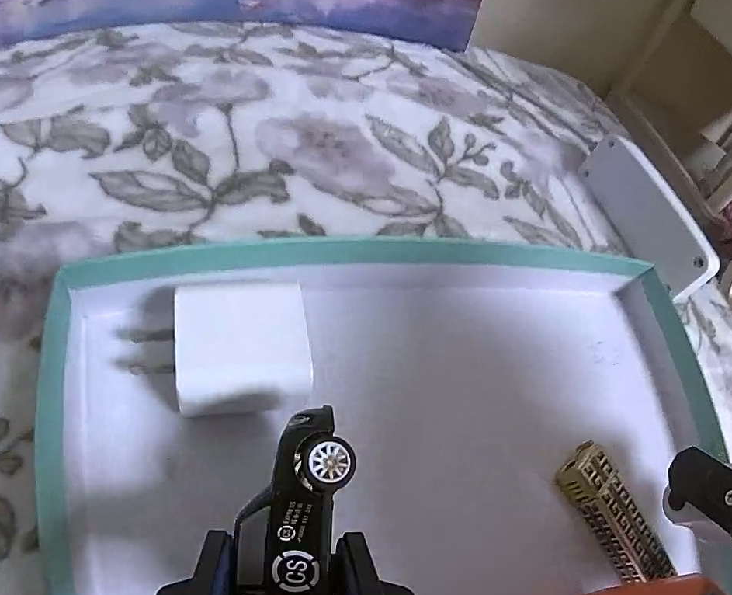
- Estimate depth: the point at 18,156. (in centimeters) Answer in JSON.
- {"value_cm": 19.2}
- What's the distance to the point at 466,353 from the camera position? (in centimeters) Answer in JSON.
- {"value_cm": 19.6}
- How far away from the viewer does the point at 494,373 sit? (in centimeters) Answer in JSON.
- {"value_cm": 19.5}
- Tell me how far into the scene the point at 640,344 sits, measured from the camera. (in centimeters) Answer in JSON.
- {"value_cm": 24.2}
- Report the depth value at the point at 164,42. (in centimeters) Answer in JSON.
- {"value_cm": 28.4}
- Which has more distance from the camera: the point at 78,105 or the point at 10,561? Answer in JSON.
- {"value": "point at 78,105"}
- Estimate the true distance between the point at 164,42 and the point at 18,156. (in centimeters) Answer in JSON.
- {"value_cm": 14.6}
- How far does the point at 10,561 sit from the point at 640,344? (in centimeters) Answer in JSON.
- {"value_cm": 31.1}
